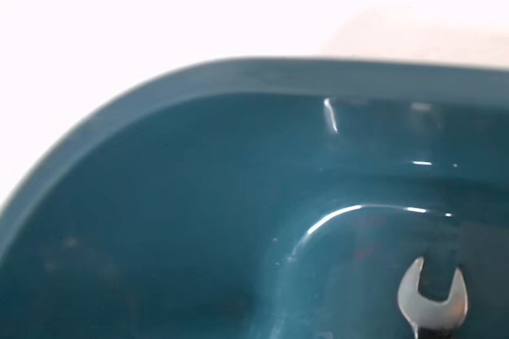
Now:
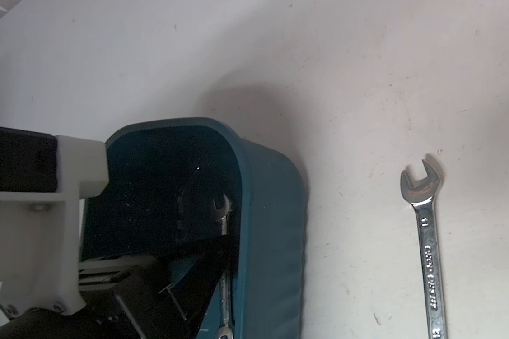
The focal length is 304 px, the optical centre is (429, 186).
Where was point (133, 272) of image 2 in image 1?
moved
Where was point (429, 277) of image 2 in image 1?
out of view
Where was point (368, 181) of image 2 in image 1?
out of view
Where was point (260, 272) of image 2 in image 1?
moved
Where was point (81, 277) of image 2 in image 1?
moved
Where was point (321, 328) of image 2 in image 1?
out of view
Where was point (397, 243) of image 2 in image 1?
out of view
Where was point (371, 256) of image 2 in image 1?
out of view
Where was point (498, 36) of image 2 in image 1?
out of view
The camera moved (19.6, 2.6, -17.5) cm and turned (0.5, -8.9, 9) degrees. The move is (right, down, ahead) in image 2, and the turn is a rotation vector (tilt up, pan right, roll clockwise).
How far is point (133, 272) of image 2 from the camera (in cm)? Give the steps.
Match in image 1: it moved, so can't triangulate
Depth ≈ 16.7 cm
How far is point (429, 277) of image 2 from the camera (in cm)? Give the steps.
Match in image 1: out of view, so can't triangulate
Depth ≈ 20.8 cm
